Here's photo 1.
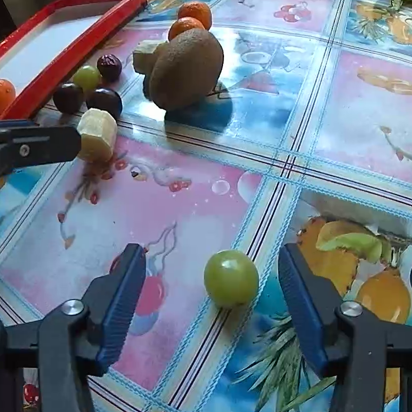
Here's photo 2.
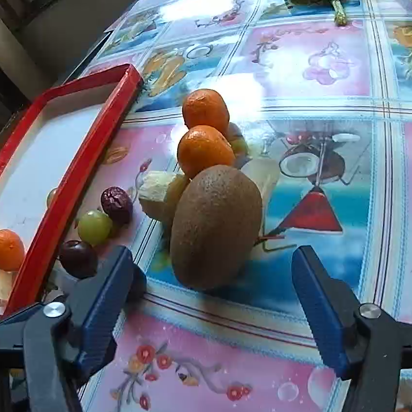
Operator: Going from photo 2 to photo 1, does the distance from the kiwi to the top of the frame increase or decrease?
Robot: Decrease
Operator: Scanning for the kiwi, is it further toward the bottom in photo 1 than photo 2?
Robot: No
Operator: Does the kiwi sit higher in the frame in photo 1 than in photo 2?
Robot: Yes
